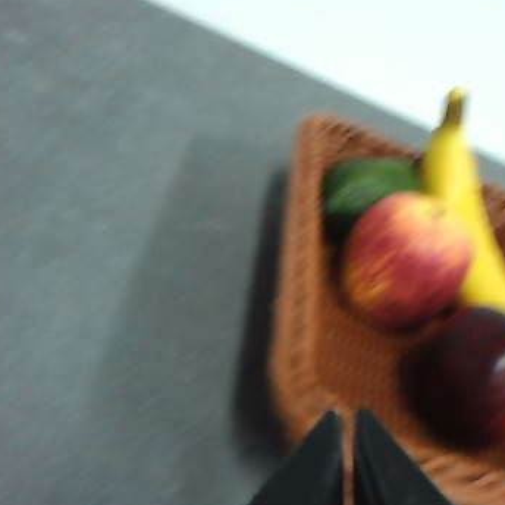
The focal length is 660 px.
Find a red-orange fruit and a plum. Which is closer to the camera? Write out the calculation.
Red-orange fruit: at (404, 259), depth ≈ 34.0 cm
Plum: at (485, 376), depth ≈ 29.8 cm
Depths: 29.8 < 34.0
Closer: plum
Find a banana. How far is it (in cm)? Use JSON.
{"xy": [473, 210], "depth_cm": 42.4}
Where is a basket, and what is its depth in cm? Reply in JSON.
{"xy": [310, 358], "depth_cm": 24.0}
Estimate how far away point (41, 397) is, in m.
0.253
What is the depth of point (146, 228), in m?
0.366
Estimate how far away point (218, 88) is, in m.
0.567
